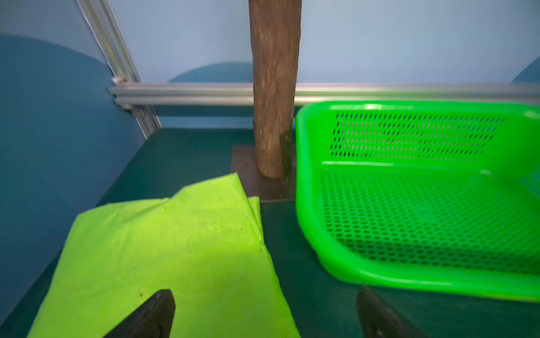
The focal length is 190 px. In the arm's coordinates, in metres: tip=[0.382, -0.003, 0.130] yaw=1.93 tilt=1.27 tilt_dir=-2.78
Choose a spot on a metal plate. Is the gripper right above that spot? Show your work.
Metal plate: pixel (251, 175)
Where the gripper would land: (269, 323)
Offset right in the image ≈ -0.028 m
Offset up in the image ≈ 0.187 m
Image right, in the arm's axes = (cos(yaw), sin(yaw)) = (cos(1.93), sin(1.93)) = (-0.352, 0.936)
Image up, in the arm's axes = (-sin(yaw), cos(yaw)) = (-0.936, -0.352)
Move = offset right × image right + offset up × image up = -0.028 × (-0.352, 0.936) + 0.187 × (-0.936, -0.352) = (-0.165, -0.092) m
Target = tip + move = (0.382, -0.003) + (-0.165, -0.092) = (0.217, -0.095) m
Length of the move = √((-0.165)² + (-0.092)²) = 0.189 m
Lined up (within 0.02 m)? 0.189 ≥ 0.02, so no
